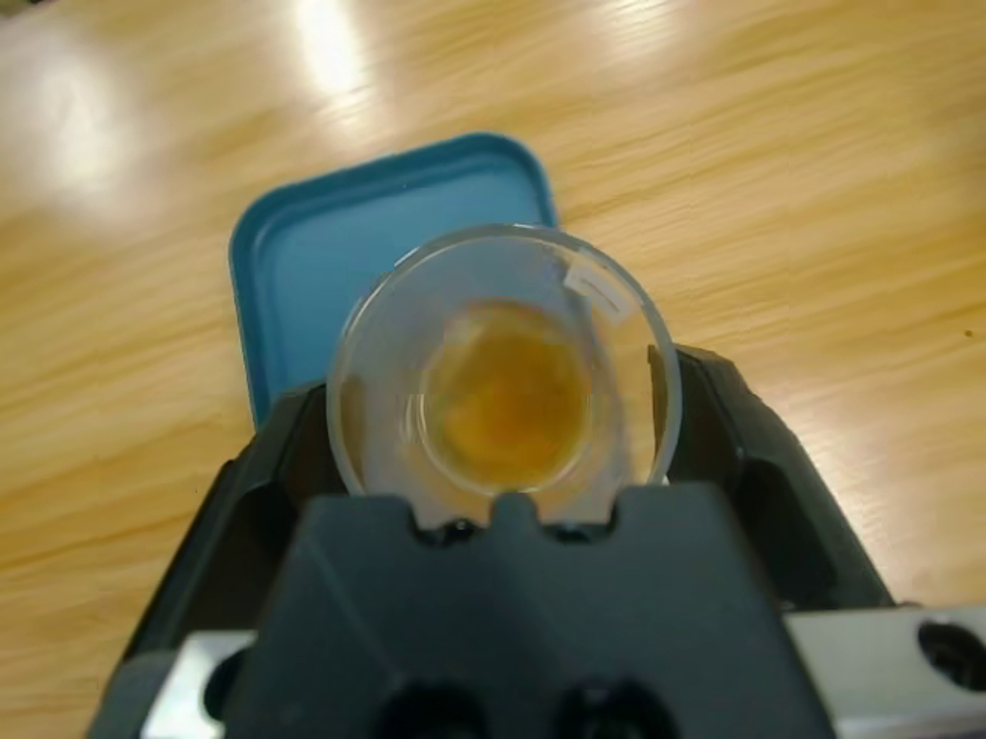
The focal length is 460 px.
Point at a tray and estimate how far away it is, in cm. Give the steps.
Position in the image: (313, 245)
Opposite edges: (239, 325), (514, 140)
Span in the image = √((514 − 239)² + (325 − 140)²) = 331 px
Actual span ≈ 17.8 cm
Depth = focal length × actual span / span in the image = 460 × 17.8 / 331 = 24.7 cm
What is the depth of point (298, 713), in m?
0.040
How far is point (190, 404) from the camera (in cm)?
25.8
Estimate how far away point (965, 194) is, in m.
0.216
